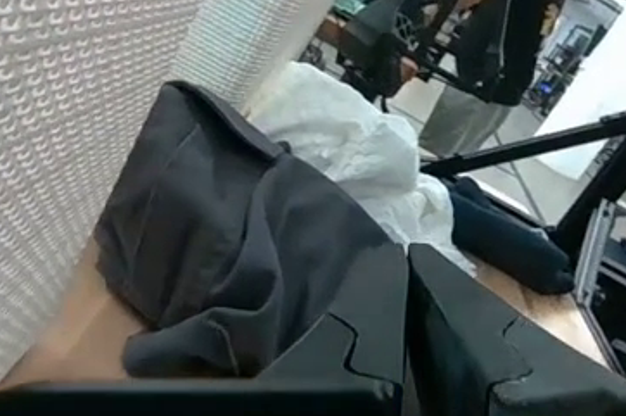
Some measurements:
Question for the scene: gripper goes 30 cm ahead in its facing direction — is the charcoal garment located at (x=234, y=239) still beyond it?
no
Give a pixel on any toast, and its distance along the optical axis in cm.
not in this picture
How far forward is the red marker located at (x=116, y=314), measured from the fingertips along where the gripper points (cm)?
not in the image
